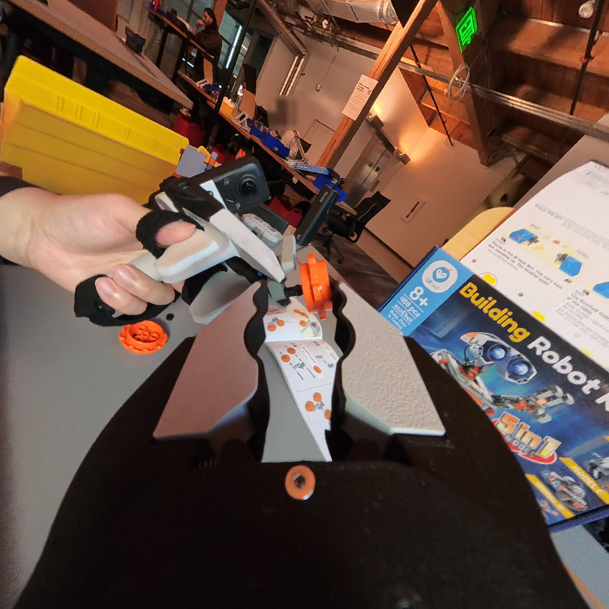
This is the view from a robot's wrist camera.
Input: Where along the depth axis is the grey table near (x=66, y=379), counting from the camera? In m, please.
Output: 0.197 m.
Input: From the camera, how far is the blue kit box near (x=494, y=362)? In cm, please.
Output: 32.1 cm.
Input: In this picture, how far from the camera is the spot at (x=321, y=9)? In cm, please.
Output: 403.2 cm.
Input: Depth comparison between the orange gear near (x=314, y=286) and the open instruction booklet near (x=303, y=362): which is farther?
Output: The open instruction booklet.
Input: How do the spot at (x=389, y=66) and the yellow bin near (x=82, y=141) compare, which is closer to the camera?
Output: The yellow bin near (x=82, y=141).
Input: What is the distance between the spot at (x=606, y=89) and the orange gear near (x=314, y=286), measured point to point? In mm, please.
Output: 5598 mm.
